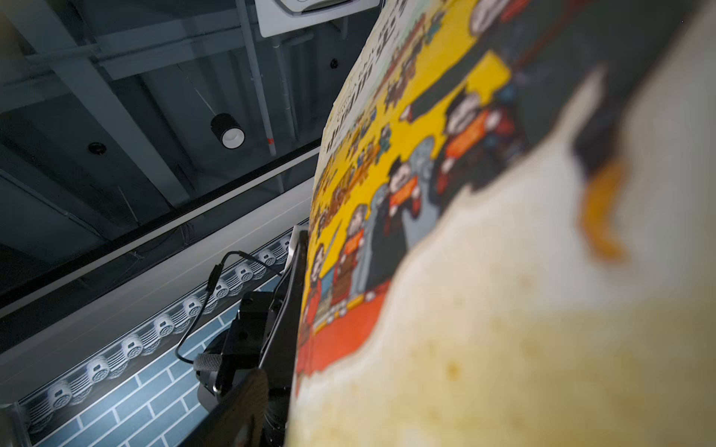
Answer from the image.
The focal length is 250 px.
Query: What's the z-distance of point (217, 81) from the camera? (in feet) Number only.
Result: 7
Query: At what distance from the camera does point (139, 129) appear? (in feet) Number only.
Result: 5
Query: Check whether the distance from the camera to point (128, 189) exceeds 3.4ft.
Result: yes
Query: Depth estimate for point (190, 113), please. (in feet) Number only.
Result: 7
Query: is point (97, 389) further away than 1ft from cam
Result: yes
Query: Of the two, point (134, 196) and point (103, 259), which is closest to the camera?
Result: point (103, 259)
